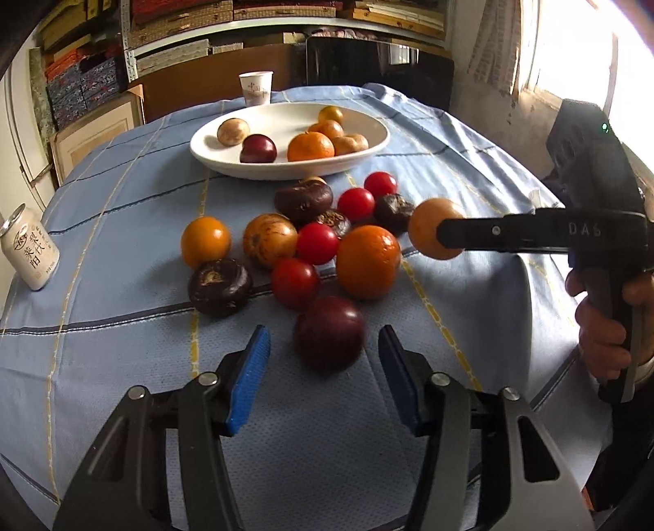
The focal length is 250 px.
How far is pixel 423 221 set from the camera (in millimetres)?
157

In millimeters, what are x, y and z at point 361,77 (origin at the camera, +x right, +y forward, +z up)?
(207, 1063, 1042)

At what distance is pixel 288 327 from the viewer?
0.497ft

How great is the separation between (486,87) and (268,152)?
5.437 ft

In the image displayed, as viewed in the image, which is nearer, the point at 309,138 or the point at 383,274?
the point at 383,274

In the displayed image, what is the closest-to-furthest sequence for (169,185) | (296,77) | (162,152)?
(169,185) < (162,152) < (296,77)

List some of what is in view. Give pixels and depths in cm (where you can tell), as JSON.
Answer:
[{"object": "dark plum", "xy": [329, 333], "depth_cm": 11.2}, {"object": "paper cup", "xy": [256, 88], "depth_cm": 41.2}, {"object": "tan-yellow round fruit", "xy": [429, 227], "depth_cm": 15.4}, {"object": "white oval bowl", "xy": [213, 157]}, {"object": "white drink can", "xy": [29, 249]}, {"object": "blue checked cloth", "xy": [123, 229], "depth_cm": 20.8}]

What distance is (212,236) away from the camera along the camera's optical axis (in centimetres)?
16.2

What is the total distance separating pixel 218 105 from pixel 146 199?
1.351ft

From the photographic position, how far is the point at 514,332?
0.455 feet

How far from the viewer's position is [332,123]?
26.2cm

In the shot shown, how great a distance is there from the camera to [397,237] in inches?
8.21

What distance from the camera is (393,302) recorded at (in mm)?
165

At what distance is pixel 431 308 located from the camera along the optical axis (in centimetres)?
16.2

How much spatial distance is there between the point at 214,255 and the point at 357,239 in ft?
0.321

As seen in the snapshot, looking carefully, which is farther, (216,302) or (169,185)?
(169,185)

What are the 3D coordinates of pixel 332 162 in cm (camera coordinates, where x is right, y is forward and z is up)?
(0.9, 21.6, 9.7)

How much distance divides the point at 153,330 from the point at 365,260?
15.1 cm
